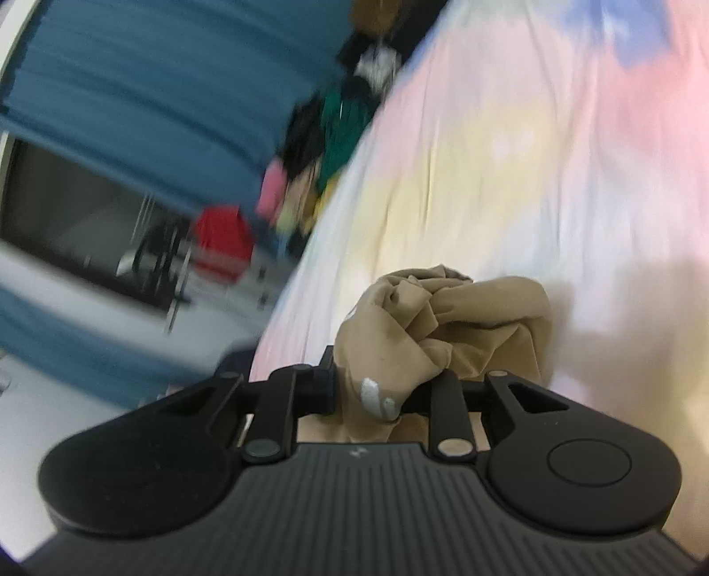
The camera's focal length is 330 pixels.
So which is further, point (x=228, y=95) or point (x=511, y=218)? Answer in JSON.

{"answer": "point (x=228, y=95)"}

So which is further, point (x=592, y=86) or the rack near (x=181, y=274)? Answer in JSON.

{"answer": "rack near (x=181, y=274)"}

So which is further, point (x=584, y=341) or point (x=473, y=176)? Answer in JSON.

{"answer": "point (x=473, y=176)"}

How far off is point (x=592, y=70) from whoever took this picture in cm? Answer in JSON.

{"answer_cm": 25.3}

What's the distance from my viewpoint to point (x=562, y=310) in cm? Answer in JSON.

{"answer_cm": 24.6}

